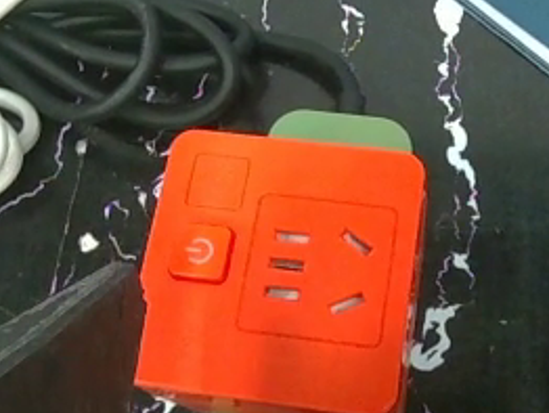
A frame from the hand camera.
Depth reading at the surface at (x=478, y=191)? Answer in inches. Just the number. 10.7
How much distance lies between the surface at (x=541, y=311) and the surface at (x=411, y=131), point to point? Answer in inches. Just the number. 3.0
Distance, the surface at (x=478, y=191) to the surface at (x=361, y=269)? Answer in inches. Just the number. 4.3
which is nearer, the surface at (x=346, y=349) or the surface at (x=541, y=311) surface at (x=346, y=349)
